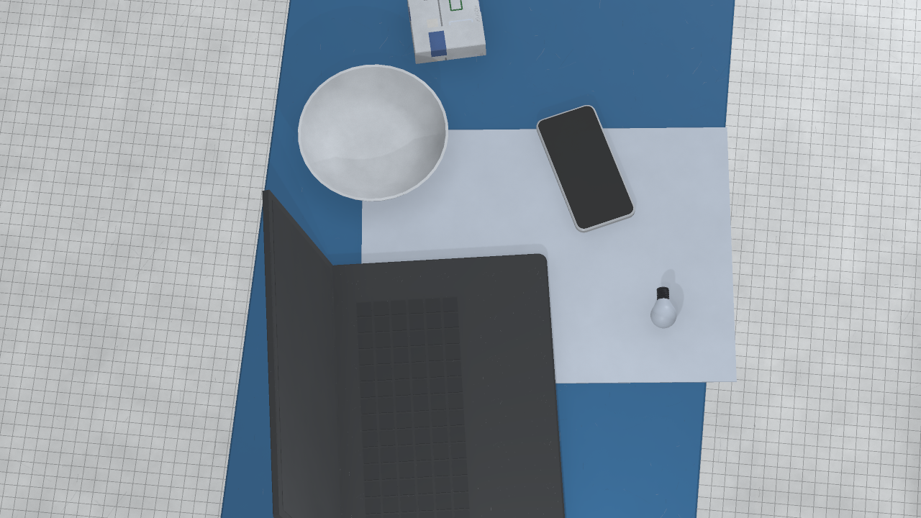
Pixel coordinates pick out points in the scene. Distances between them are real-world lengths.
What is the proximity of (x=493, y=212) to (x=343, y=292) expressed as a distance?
7.62 inches

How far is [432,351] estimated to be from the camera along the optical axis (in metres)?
3.546

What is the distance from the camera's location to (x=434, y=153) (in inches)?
142.82

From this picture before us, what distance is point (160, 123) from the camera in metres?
4.552

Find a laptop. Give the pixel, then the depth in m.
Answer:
(409, 384), 3.531 m

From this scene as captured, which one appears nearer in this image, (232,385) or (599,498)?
(599,498)

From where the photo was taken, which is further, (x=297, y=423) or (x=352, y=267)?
(x=352, y=267)

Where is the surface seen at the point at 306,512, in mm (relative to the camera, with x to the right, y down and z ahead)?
(-159, 261, 3342)

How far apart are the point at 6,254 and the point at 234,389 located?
379 mm

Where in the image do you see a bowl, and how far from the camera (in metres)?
[373,132], 3.659 metres

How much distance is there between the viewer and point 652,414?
3528 mm

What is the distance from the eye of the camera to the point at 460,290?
3574 mm

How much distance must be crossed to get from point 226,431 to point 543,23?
924 millimetres

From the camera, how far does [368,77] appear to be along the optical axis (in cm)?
366.1

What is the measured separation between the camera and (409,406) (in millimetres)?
3522

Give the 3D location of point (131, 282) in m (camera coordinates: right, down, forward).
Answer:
(-0.453, 0.032, 4.459)

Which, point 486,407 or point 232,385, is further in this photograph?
point 232,385

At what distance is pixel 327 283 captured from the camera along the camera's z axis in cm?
355.3

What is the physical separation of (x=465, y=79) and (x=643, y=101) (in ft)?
0.671
